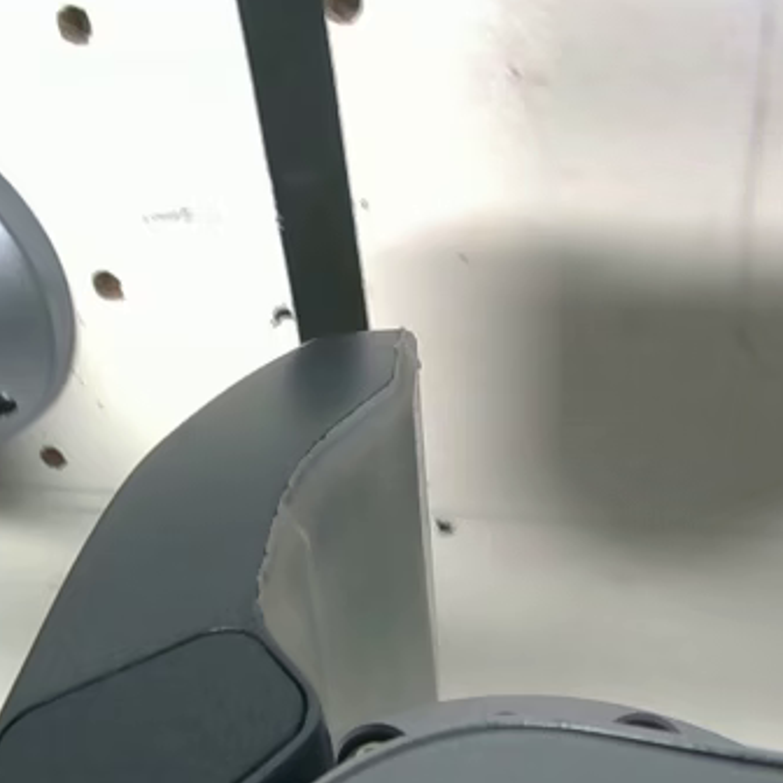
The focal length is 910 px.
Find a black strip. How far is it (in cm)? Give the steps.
Pixel: (304, 145)
Edges: (264, 151), (342, 139)
Size in pixels = sqrt((342 - 264)**2 + (151 - 139)**2) = 79 px
Real size ~ 1.9 cm
Distance = focal length * real size / size in pixels = 910 * 1.9 / 79 = 21.9 cm
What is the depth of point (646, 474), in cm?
24.8
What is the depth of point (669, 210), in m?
0.206
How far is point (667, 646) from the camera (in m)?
0.282
